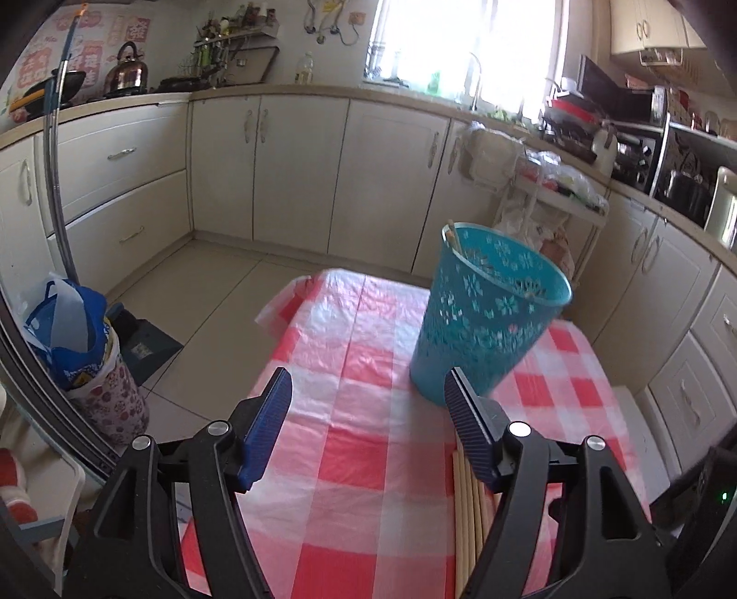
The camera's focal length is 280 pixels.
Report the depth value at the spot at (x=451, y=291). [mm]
230 mm
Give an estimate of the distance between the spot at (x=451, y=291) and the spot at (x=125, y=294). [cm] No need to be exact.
134 cm
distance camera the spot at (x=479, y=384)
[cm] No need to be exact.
26 cm
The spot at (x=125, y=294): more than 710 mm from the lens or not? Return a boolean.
True
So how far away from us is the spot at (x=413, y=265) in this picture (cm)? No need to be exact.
124 cm
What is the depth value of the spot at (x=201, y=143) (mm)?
1033 mm
